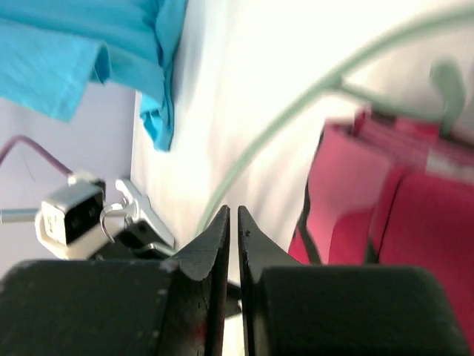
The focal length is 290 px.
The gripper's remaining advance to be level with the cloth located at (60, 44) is 241 millimetres.
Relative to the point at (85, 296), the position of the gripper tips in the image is higher.
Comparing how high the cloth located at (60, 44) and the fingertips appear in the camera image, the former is higher.
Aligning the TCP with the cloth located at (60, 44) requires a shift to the left.
